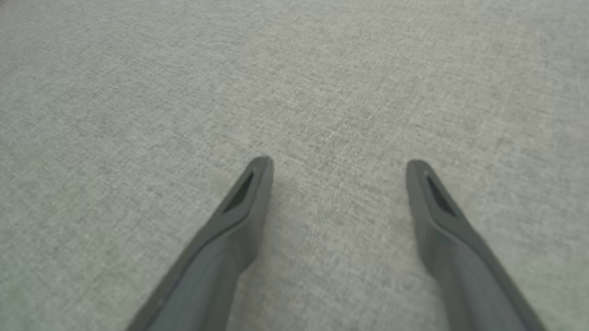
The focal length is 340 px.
(1) Depth estimate for the surface at (142, 197), please. No need to be exact. Write numbers in words.
Solution: Twelve centimetres.
(2) Of the two, the surface at (344, 115) and the surface at (268, 241), which one is farther back?
Solution: The surface at (344, 115).
(3) Of the surface at (185, 233) and the surface at (241, 217), is the latter farther from the camera? True or false?
Solution: False.
